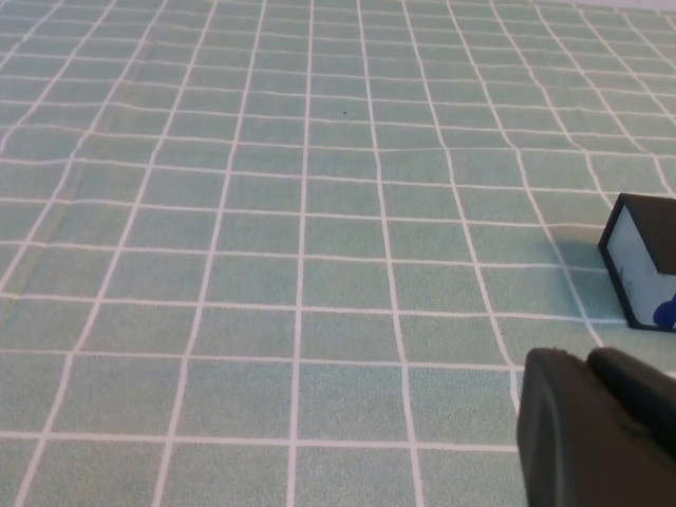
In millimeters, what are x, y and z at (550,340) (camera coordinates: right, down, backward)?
(105, 38, -312)

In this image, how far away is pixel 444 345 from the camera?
305 millimetres

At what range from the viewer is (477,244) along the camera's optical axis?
0.37m

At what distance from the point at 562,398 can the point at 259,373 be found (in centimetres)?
20.6

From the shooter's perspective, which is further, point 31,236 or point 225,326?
point 31,236

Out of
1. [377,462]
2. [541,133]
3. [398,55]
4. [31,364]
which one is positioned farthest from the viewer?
[398,55]

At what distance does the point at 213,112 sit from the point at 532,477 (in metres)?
0.42

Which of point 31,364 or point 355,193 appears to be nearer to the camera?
point 31,364

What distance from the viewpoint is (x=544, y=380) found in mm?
100

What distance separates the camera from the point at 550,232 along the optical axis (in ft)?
1.26

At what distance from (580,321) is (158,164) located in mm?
272

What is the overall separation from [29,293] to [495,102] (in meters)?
0.38

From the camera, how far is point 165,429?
260mm

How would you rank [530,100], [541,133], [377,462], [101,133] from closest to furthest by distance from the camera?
[377,462], [101,133], [541,133], [530,100]

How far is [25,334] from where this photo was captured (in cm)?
29.6

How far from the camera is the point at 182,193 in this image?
0.39m

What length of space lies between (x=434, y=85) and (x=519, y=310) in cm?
27.5

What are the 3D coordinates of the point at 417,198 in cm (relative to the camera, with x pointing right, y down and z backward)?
(5.3, -4.1, -40.4)

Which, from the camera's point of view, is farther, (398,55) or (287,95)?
(398,55)

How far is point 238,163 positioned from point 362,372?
0.19m

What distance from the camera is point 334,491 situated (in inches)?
9.56

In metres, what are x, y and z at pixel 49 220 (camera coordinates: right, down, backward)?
(-0.161, -0.024, -0.364)

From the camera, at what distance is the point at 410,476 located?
25.0 cm
